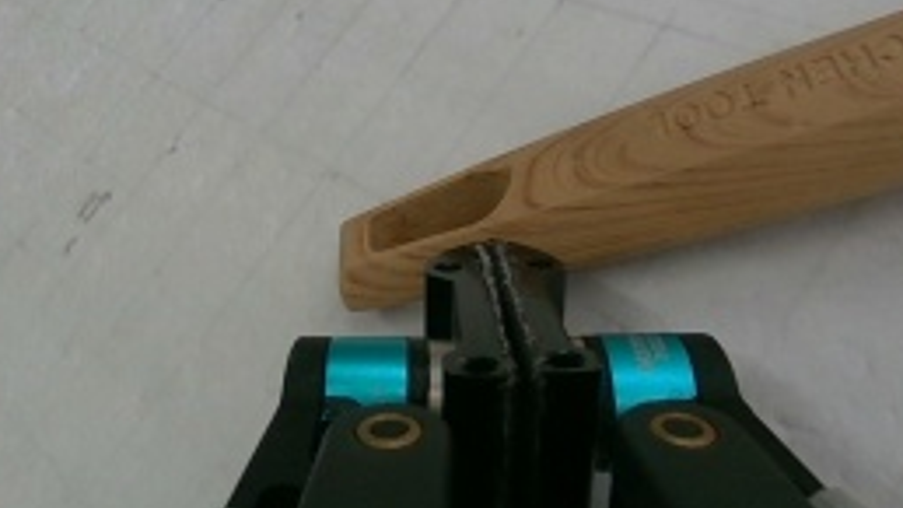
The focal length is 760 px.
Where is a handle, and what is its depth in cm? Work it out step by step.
Location: (789, 124)
Opposite edges: (731, 72), (780, 218)
Apparent span = sqrt((780 - 731)^2 + (218 - 72)^2) = 154 px
True span ≈ 2.0 cm
Depth = focal length * true span / apparent span = 760 * 2.0 / 154 = 9.9 cm
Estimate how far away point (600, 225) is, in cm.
10.5
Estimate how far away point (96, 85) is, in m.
0.18
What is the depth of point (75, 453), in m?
0.13
